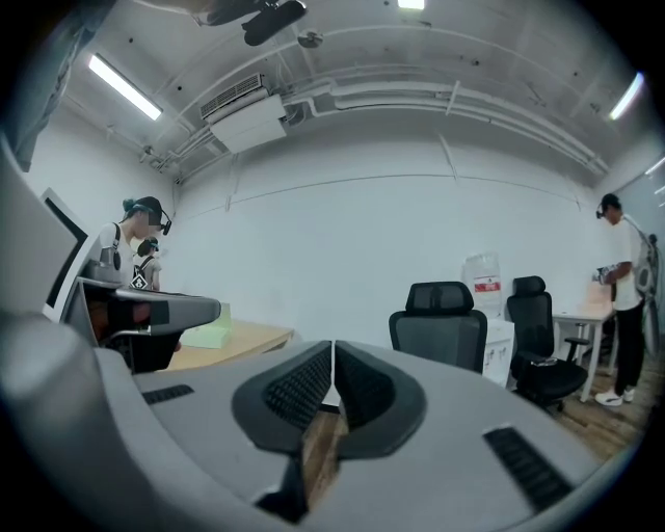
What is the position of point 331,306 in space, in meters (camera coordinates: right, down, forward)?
(-0.005, 0.319, 1.194)

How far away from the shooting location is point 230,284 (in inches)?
58.83

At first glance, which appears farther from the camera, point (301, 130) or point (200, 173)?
point (200, 173)

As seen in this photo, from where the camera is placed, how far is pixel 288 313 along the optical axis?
1275mm

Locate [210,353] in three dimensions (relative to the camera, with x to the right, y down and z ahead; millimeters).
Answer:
(-566, 412, 561)

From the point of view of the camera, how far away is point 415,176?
47.06 inches

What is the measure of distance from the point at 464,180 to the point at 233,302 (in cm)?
254.3

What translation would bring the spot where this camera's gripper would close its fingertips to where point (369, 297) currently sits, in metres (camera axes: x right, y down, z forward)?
(0.281, 0.191, 1.031)

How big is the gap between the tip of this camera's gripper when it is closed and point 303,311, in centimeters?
120.4

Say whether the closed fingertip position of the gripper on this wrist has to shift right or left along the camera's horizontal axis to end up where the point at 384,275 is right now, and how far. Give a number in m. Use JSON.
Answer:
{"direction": "right", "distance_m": 0.398}

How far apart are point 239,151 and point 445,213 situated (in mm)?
2400

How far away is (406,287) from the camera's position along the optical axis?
3.549 feet

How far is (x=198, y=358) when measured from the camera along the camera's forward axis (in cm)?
48.2

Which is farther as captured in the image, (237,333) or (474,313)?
(237,333)

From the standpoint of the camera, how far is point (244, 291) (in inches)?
56.21

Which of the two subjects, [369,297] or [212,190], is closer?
[369,297]

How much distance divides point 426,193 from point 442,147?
2.182 ft

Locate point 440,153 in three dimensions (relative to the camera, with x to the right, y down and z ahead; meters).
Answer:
(1.052, -1.096, 1.165)

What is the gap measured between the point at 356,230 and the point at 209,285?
1.779 m

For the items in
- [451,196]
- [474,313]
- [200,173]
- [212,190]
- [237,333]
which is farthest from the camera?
[200,173]

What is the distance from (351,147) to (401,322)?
167.6 cm

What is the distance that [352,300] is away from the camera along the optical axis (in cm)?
116.4

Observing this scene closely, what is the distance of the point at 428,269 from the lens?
106.2 cm

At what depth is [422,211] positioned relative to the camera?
113.6 cm

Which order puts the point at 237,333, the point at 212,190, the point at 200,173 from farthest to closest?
the point at 200,173 > the point at 212,190 > the point at 237,333

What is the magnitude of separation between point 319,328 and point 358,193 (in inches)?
46.61

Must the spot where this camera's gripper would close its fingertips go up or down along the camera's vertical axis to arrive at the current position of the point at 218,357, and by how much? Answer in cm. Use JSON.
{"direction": "down", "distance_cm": 35.7}
